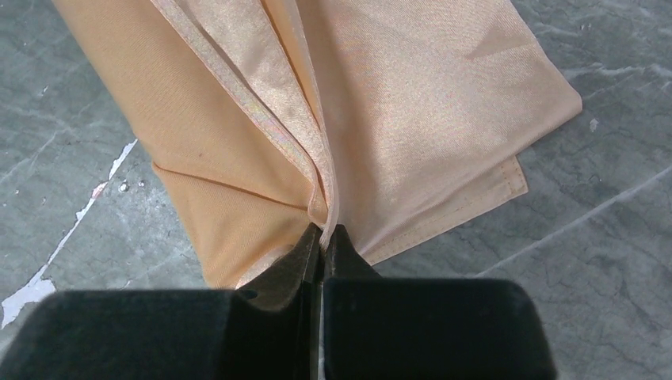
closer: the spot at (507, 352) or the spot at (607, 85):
The spot at (507, 352).
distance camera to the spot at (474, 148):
14.9 cm.
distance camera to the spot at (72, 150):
16.1 cm.
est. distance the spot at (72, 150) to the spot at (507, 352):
19.6 cm.
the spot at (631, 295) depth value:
15.3 cm.
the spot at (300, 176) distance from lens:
15.1 cm.
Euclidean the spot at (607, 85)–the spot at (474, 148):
6.6 cm.
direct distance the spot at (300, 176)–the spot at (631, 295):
15.8 cm.
